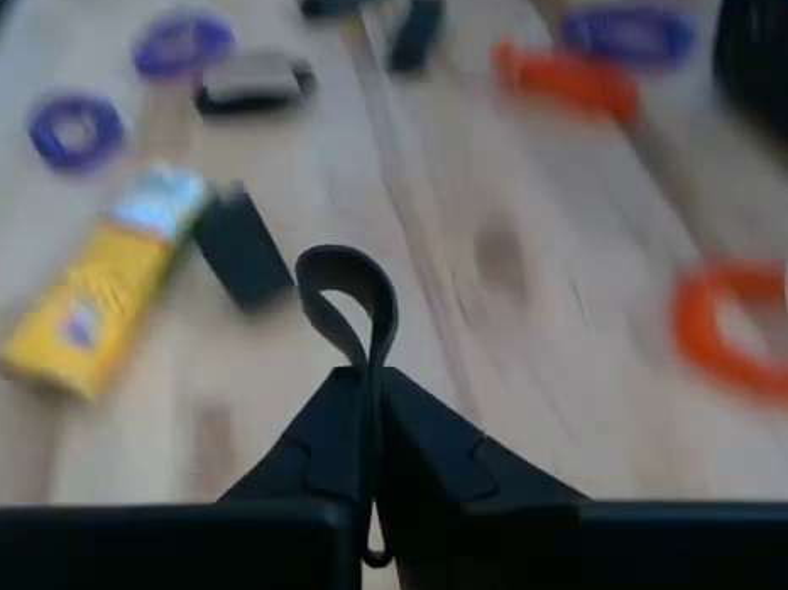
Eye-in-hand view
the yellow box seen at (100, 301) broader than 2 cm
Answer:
Yep
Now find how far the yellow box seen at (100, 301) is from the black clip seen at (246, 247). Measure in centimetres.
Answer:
5.3 cm
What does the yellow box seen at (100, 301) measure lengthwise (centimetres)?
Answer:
9.7 cm
